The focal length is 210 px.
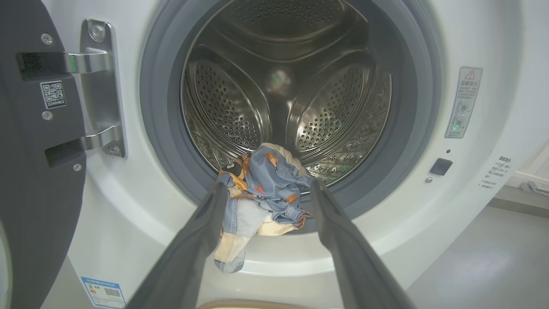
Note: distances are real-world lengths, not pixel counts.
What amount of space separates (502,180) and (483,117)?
84mm

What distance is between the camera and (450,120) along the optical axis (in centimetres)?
22.5

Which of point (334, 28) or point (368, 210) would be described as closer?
point (368, 210)

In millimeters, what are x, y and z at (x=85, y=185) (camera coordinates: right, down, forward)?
(-244, 27, 263)

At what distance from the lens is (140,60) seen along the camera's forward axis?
0.197 metres

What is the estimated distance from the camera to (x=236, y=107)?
0.592 metres

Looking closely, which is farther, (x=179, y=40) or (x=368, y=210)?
(x=368, y=210)

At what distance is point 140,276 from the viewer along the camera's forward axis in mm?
378

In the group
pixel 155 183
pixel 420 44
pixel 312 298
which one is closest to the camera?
pixel 420 44

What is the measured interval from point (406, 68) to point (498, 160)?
0.153 metres

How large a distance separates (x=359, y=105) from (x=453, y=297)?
0.813 metres

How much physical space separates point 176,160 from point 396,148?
280mm

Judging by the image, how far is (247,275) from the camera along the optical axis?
356mm

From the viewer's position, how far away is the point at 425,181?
10.38 inches

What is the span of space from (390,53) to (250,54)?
0.384 m

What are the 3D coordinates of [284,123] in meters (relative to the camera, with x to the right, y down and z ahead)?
(0.028, -0.120, 0.615)

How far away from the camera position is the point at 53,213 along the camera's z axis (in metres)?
0.191

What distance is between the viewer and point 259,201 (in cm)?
31.2

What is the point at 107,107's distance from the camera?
218 mm

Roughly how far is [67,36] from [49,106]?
0.072 m

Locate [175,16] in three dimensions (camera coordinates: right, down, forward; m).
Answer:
(-0.088, -0.132, 0.182)

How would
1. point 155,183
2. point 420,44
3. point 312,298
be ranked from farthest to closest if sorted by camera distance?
point 312,298, point 155,183, point 420,44
